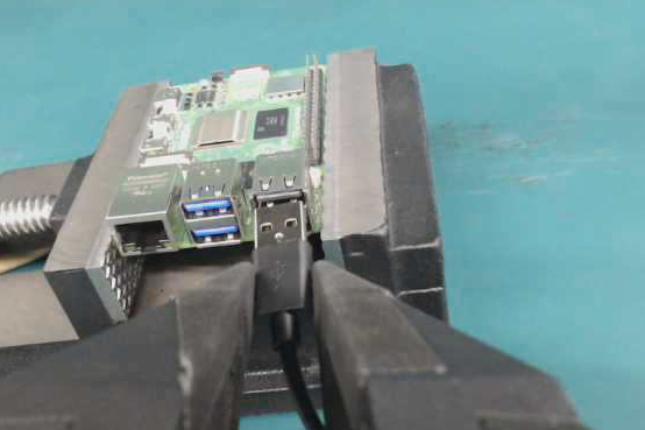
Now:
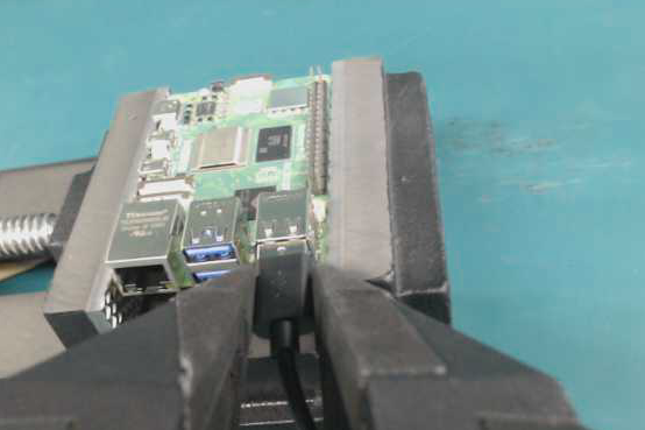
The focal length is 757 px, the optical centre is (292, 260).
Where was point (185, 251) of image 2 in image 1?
[185, 206]
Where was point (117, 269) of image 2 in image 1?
[117, 226]
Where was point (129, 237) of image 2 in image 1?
[130, 196]
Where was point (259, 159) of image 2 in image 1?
[256, 136]
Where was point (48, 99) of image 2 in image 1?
[50, 114]
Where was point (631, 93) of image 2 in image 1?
[616, 97]
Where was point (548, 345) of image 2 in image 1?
[540, 318]
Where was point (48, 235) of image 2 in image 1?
[49, 215]
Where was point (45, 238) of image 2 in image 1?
[47, 217]
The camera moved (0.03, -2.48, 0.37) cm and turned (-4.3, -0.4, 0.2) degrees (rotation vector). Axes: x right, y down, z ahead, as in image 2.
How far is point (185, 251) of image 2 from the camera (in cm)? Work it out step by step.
Same point in image 1: (185, 206)
Lens distortion: small
With the camera's turn undone = (185, 206) rotated by (4.3, 0.4, -0.2) degrees = (189, 149)
Shift in y = 149 - 251 = -102 px
Pixels from centre = 149 - 260 = -111 px
Depth = (focal length * move down - pixels from centre * move ahead) / shift = (757 * (-2.48) - (-111) * 0.37) / (-102) = (-1877.36 - (-41.07)) / (-102) = -1836.29 / (-102) = 18.0 cm
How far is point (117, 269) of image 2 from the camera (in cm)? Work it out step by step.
Same point in image 1: (117, 226)
Lens distortion: small
With the camera's turn undone = (117, 226) rotated by (4.3, 0.4, -0.2) degrees = (121, 169)
Shift in y = 169 - 269 = -100 px
Pixels from centre = 169 - 260 = -91 px
Depth = (focal length * move down - pixels from centre * move ahead) / shift = (757 * (-2.48) - (-91) * 0.37) / (-100) = (-1877.36 - (-33.67)) / (-100) = -1843.69 / (-100) = 18.4 cm
